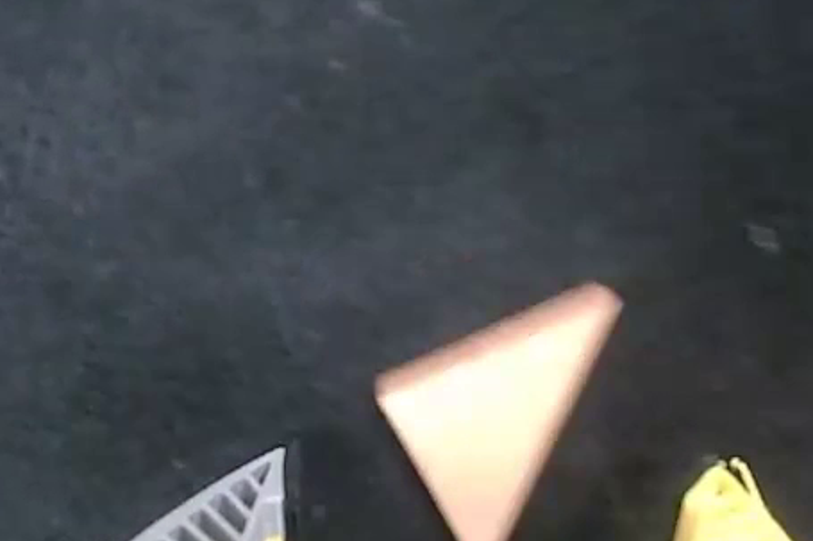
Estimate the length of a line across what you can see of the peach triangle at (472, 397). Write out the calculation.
True size: about 2.6 cm
Opposite edges: (405, 364), (555, 438)
Size in the image = sqrt((555 - 405)^2 + (438 - 364)^2) = 167 px
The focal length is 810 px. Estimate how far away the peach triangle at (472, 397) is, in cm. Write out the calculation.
Distance from the camera = focal length * true size / size in the image = 810 * 2.6 / 167 = 12.6 cm
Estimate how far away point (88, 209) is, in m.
0.112
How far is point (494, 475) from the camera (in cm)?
12.4
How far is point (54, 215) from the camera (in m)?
0.112
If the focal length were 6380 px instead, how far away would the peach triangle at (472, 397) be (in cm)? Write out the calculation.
Distance from the camera = focal length * true size / size in the image = 6380 * 2.6 / 167 = 99.3 cm
